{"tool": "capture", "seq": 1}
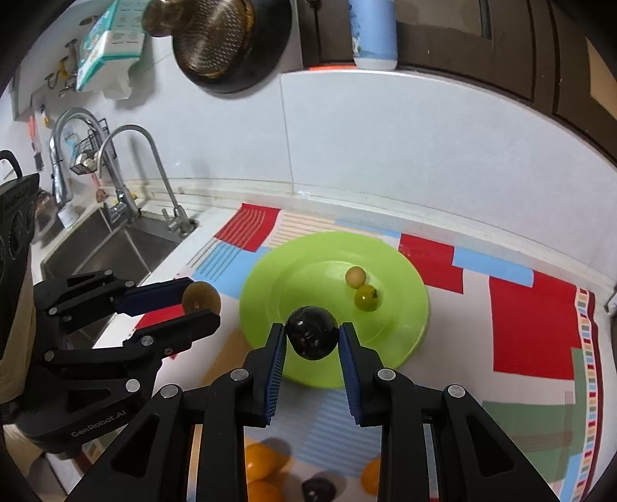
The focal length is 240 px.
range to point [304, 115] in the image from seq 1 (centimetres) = 28.8
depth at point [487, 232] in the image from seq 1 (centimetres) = 28.3
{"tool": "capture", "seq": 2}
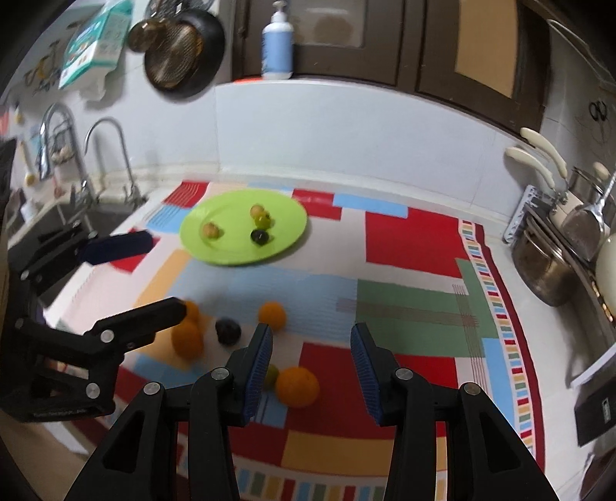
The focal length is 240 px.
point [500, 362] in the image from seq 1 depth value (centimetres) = 19.6
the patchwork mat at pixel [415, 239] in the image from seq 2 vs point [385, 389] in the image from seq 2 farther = patchwork mat at pixel [415, 239] in the image from seq 2
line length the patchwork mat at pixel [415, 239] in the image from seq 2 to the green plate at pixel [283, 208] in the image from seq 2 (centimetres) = 25.2
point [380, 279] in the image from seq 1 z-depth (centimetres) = 29.0
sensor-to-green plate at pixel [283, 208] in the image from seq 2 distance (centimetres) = 42.7
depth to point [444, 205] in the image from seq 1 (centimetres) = 29.8
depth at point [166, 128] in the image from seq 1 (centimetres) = 38.4
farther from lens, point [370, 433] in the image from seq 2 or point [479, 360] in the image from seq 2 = point [479, 360] in the image from seq 2
